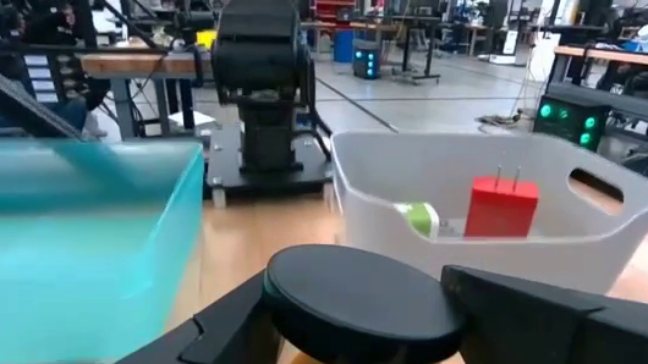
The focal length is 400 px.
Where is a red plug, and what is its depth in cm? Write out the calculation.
Pixel: (501, 204)
Edge pixels: (470, 204), (534, 213)
Size in pixels = √((534 − 470)² + (213 − 204)²) = 65 px
Real size ≈ 4.5 cm
Distance = focal length × real size / size in pixels = 400 × 4.5 / 65 = 27.7 cm
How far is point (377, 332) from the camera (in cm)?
7.2
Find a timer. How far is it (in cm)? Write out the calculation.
Pixel: (360, 304)
Edge pixels: (280, 342), (460, 342)
Size in pixels = 460 − 280 = 180 px
Real size ≈ 3.6 cm
Distance = focal length × real size / size in pixels = 400 × 3.6 / 180 = 8.0 cm
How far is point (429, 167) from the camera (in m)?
0.345
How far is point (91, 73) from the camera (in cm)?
139.5
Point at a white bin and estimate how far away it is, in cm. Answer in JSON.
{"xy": [624, 232], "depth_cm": 23.0}
